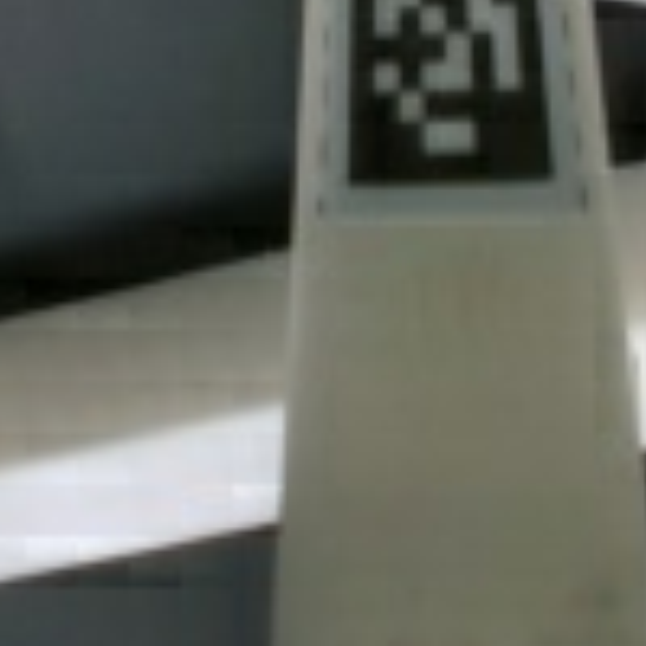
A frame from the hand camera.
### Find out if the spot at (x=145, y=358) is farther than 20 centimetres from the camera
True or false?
True

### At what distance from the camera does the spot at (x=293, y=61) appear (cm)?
22.3 centimetres

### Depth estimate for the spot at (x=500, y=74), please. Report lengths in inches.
3.7 inches

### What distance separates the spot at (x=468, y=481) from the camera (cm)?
7.9 centimetres

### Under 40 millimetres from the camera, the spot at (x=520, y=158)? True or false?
False

